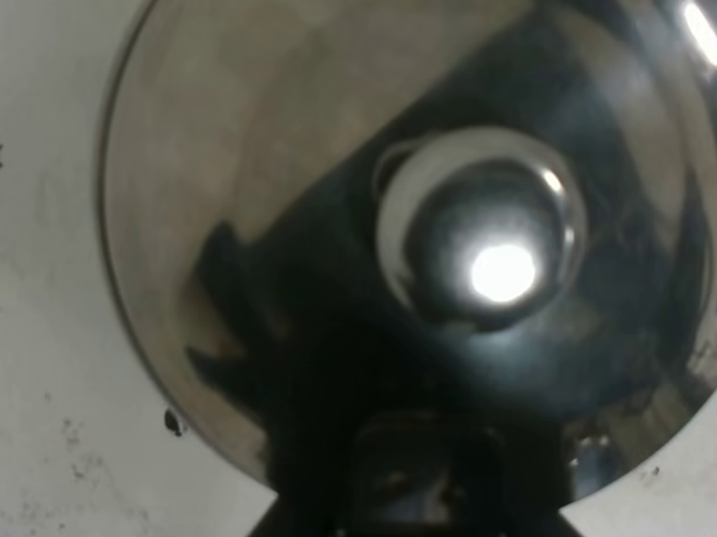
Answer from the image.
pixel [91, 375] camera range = 8in
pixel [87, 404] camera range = 8in
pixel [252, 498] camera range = 8in
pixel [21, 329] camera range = 8in
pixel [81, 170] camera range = 8in
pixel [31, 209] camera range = 8in
